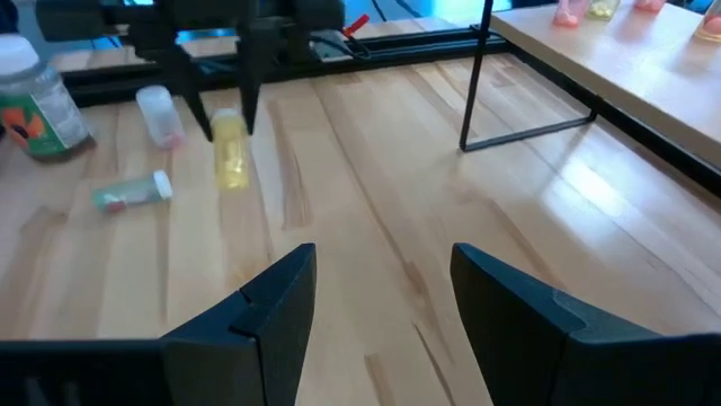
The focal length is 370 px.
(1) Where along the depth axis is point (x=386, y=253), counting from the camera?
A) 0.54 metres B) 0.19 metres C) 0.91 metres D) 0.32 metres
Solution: D)
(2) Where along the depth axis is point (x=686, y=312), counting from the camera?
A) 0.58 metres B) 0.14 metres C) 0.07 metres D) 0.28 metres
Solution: D)
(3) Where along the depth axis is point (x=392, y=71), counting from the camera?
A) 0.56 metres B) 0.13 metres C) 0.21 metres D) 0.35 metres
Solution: A)
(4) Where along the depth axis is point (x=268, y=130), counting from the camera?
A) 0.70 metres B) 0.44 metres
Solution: B)
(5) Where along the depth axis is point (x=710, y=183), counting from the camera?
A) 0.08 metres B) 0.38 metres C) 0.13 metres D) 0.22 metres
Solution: B)
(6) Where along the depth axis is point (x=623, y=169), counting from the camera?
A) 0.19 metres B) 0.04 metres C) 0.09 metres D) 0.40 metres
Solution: D)
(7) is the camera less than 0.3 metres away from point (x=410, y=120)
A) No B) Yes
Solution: A)
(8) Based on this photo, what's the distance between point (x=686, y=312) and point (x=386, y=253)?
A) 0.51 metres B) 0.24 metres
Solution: B)
